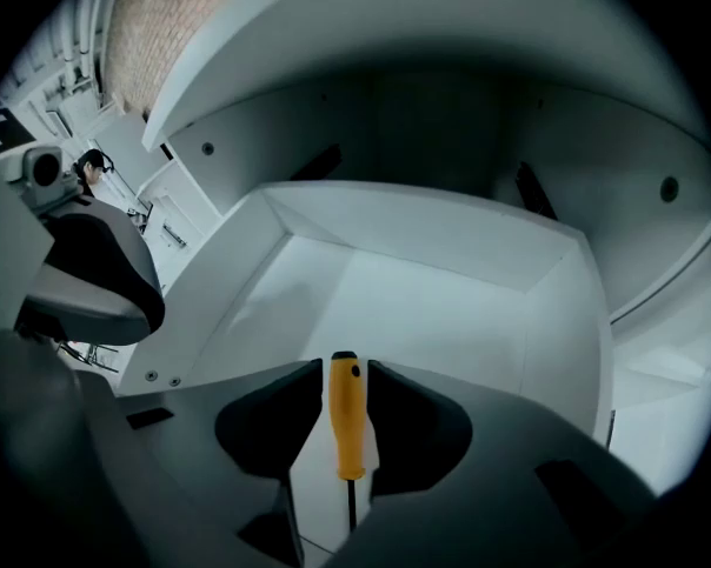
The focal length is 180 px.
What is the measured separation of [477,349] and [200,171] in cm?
31.6

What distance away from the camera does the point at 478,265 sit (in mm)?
146

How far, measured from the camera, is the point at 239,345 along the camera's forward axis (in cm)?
16.2

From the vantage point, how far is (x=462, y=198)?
115mm

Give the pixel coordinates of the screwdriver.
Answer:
(345, 414)

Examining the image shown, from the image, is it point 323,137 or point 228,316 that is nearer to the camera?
point 228,316

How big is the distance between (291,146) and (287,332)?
0.263 m

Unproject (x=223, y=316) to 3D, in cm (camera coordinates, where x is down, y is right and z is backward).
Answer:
(4.1, -15.8, -18.0)

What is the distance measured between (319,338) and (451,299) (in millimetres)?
125

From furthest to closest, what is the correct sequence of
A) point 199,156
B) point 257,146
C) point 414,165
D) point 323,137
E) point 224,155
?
point 414,165, point 323,137, point 257,146, point 224,155, point 199,156

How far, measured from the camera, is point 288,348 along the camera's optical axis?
0.506 ft

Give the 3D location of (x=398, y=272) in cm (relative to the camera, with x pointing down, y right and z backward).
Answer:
(-1.2, 4.4, -17.9)

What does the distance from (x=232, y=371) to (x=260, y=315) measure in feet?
0.216

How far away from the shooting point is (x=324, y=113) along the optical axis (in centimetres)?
24.2

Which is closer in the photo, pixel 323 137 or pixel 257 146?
pixel 257 146

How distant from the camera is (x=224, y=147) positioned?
139 mm

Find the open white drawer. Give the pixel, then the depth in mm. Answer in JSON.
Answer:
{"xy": [442, 308], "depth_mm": 151}

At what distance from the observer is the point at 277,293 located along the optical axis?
18.9 cm

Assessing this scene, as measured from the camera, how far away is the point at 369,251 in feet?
0.656
